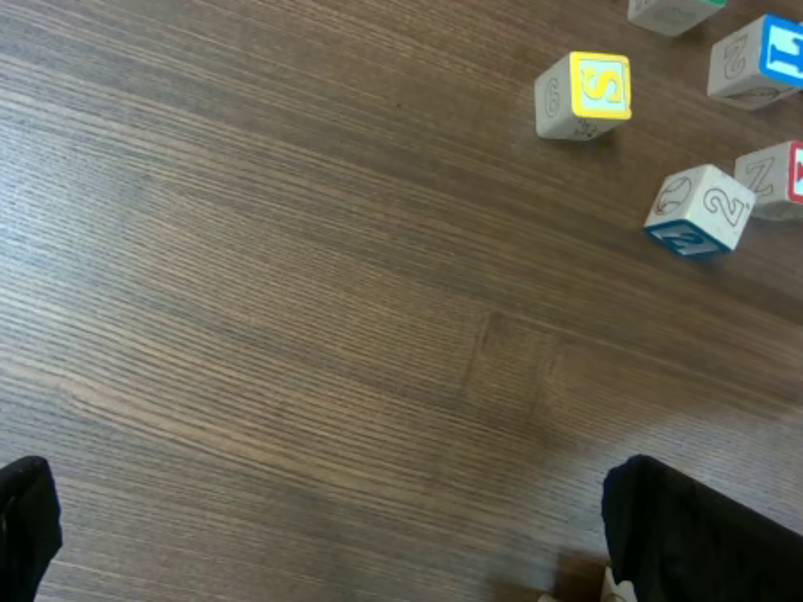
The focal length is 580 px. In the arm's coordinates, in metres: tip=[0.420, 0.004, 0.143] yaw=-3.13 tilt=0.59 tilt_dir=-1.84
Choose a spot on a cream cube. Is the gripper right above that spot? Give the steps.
Cream cube: pixel (583, 91)
Going straight down, the gripper lands at: (273, 399)
Gap right in the image ≈ 0.130 m
Gap up in the image ≈ 0.136 m
Image right, in the arm's axes = (cos(yaw), sin(yaw)) = (cos(-3.13), sin(-3.13)) = (-1.000, -0.012)
Image up, in the arm's axes = (-sin(yaw), cos(yaw)) = (0.012, -1.000)
Move = gap right × image right + gap up × image up = 0.130 × (-1.000, -0.012) + 0.136 × (0.012, -1.000) = (-0.128, -0.138) m
New position = tip + move = (0.420, 0.004) + (-0.128, -0.138) = (0.292, -0.134) m
Length of the move = √((-0.128)² + (-0.138)²) = 0.188 m
Lined up (within 0.02 m)? 0.188 ≥ 0.02, so no
